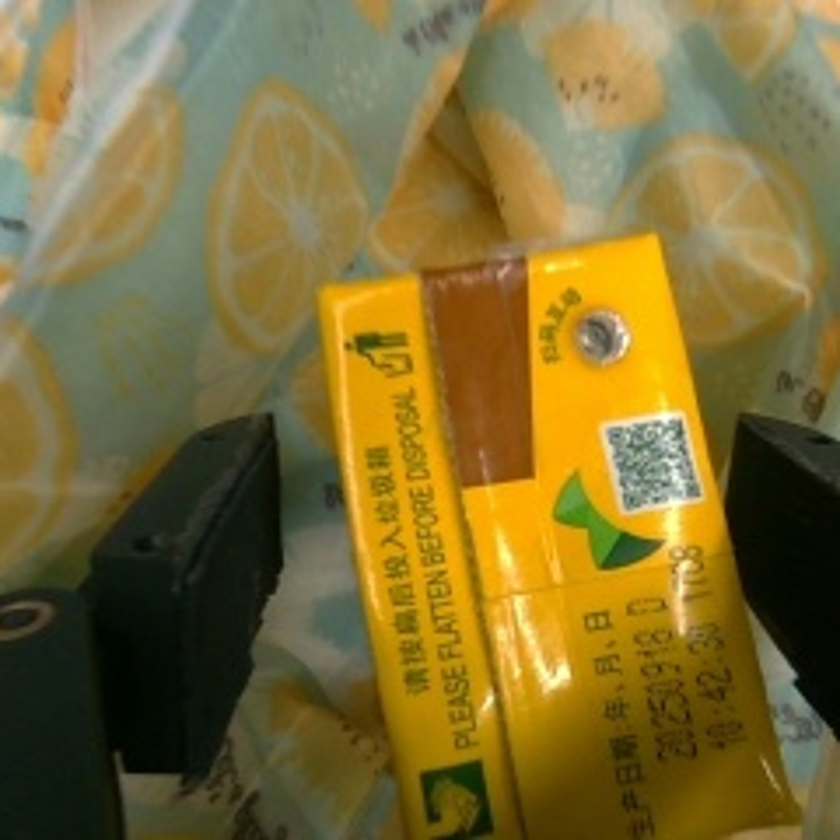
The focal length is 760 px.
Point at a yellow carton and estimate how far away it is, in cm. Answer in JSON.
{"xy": [575, 705], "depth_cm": 8.2}
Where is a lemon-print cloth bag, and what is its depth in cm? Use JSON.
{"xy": [176, 159], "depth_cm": 10.8}
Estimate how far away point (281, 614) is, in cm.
17.8
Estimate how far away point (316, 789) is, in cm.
12.1
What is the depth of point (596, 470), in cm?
8.4
